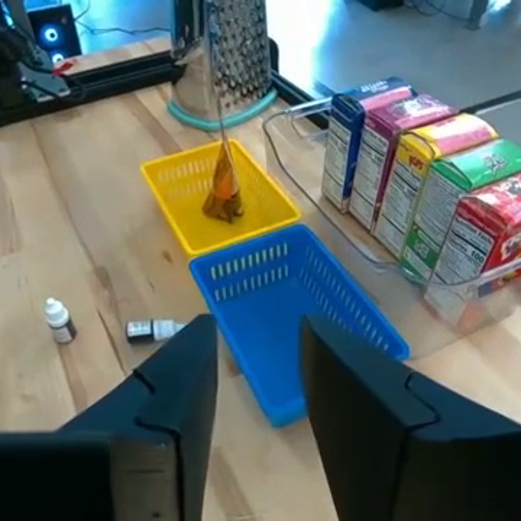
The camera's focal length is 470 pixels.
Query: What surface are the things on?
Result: A light wooden tabletop
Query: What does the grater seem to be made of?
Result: Mostly metal
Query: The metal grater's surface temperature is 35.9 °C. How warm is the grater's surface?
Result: The grater's surface is at 35.9 °C.
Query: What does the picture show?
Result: A gripper is over a table with two plastic baskets, a metal grater, two small bottles and a clear bin of colorful boxes.
Query: Tell me the gap between the fingertips and the orange pouch at (225,184).
Result: 38.3 centimetres
Query: From the wrist camera view, how far is the empty-looking blue tray at (291,303) from the fingertips?
Result: 32.4 centimetres
